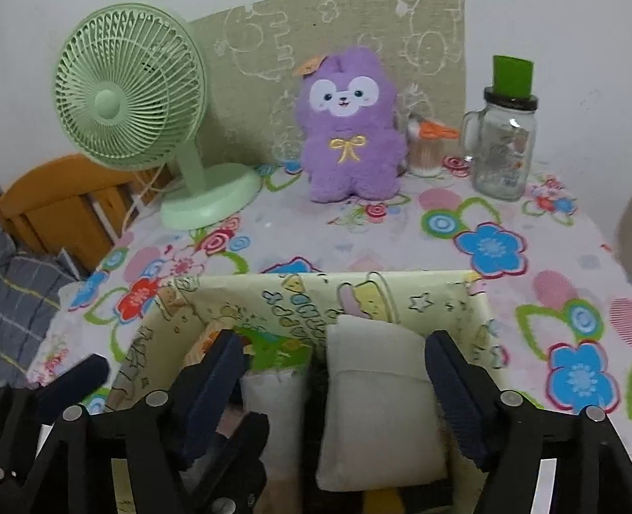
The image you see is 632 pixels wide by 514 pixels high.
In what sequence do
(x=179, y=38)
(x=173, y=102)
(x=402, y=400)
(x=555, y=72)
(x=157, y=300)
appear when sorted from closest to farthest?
(x=402, y=400), (x=157, y=300), (x=179, y=38), (x=173, y=102), (x=555, y=72)

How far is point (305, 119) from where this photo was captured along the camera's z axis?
1.273ft

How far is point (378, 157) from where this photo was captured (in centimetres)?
36.8

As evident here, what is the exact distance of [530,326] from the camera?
22.1 centimetres

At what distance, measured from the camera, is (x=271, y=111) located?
476 mm

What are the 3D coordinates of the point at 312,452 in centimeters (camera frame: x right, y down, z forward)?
(-0.3, 10.3, 14.3)

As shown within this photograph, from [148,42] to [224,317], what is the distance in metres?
0.278

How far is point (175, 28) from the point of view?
0.231m

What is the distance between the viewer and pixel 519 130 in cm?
29.4

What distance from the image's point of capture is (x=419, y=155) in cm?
40.5

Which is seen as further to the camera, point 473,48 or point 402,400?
point 473,48

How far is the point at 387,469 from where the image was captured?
0.114 meters

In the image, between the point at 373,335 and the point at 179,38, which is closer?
the point at 373,335

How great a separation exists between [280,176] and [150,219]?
22.9 cm

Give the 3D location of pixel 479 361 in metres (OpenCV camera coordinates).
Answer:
(0.077, 0.050, 0.129)

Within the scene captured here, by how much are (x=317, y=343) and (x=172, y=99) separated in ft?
0.924

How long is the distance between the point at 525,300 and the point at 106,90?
46.9 cm

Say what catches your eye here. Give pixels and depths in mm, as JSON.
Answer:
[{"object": "white folded cloth", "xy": [382, 415], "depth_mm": 125}, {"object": "green desk fan", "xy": [132, 108], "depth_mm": 266}, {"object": "purple plush rabbit", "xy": [349, 127], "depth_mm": 360}, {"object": "green lid", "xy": [513, 77], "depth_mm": 262}, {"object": "yellow cartoon-print storage box", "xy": [173, 308], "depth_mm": 186}]
